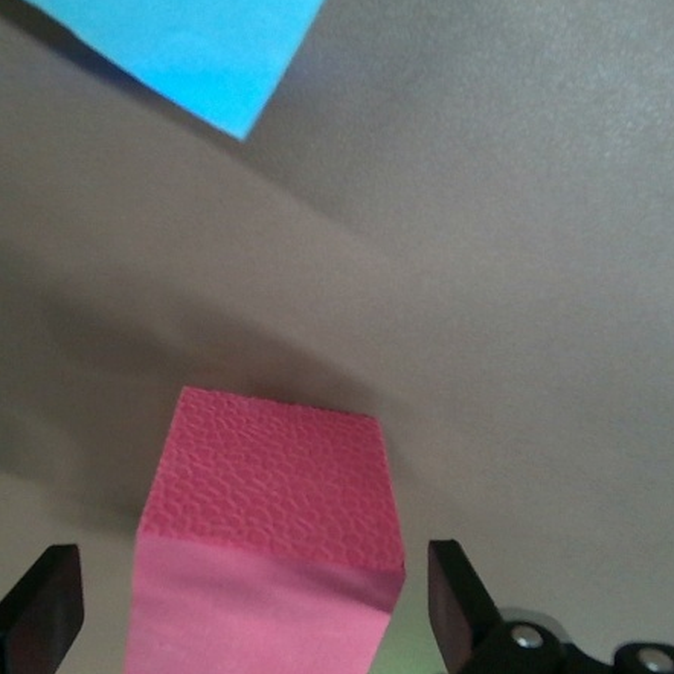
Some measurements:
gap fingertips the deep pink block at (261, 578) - 4 cm.
